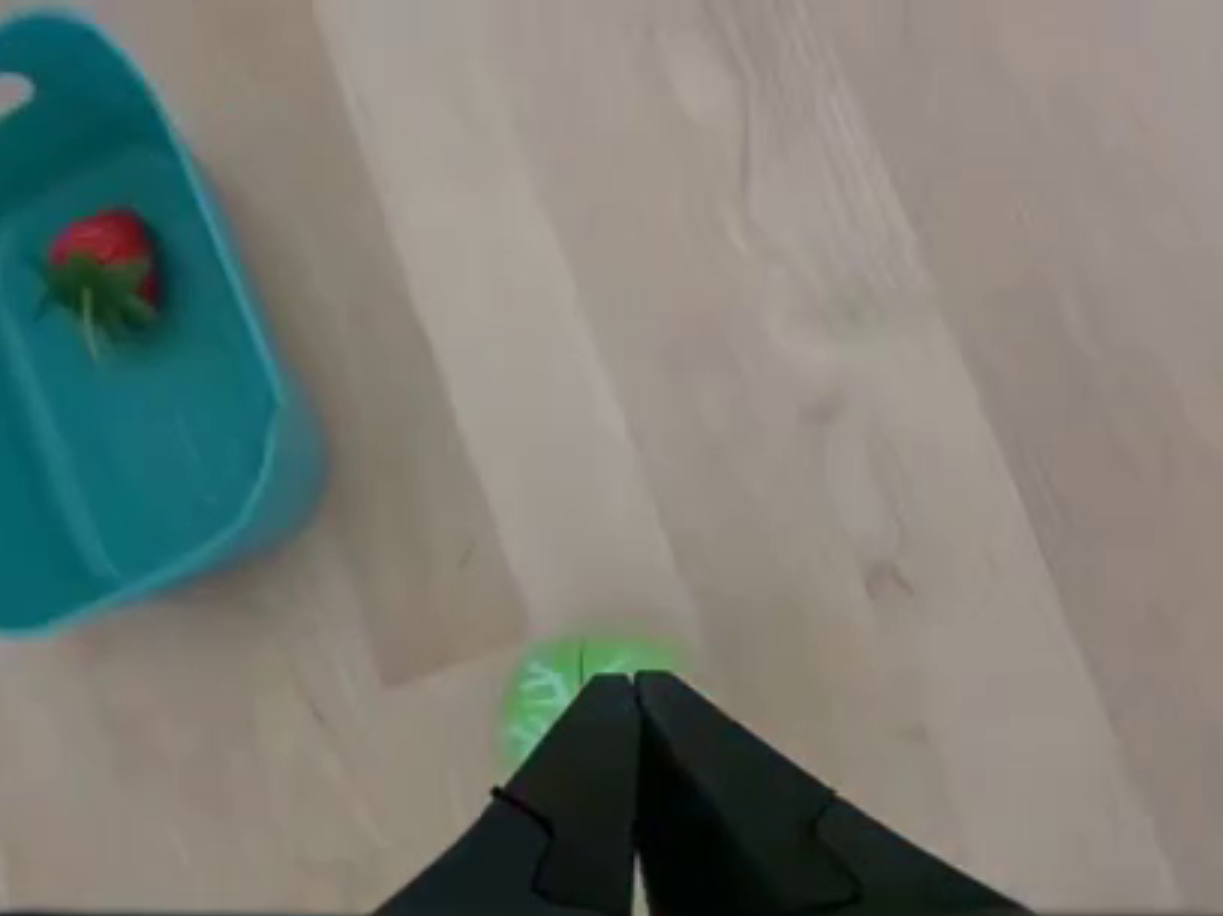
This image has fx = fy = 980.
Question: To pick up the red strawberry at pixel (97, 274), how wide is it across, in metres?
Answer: 0.033 m.

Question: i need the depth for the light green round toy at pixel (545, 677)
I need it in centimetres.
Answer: 25.7 cm.

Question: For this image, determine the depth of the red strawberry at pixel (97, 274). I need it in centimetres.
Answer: 29.4 cm.

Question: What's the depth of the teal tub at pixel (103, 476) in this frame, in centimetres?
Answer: 31.8 cm.

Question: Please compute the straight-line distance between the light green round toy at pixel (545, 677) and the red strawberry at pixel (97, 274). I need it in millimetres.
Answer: 183 mm.

